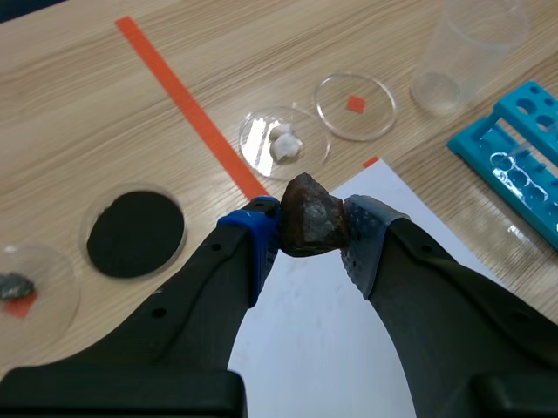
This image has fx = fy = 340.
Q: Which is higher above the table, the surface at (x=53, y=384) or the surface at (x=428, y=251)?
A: surface at (x=53, y=384)
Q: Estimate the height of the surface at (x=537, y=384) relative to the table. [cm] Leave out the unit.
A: 23.4
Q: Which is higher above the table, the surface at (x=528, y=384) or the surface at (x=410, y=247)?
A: surface at (x=528, y=384)
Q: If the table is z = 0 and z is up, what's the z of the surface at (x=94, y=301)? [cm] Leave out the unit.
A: 0.0
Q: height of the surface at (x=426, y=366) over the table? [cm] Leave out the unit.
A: 18.8
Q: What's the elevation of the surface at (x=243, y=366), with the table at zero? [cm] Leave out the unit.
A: 0.0
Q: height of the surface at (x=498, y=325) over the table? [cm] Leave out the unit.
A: 21.8
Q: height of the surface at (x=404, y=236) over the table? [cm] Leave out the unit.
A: 19.3
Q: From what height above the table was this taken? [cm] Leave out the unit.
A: 28.8
